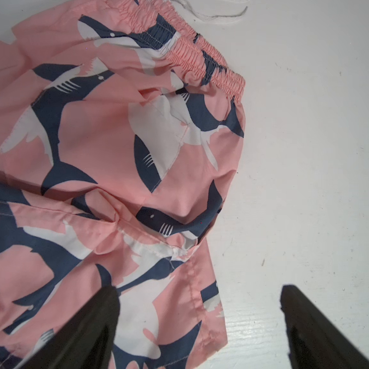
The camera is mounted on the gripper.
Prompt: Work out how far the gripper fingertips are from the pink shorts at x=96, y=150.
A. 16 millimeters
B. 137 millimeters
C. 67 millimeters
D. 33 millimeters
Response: B

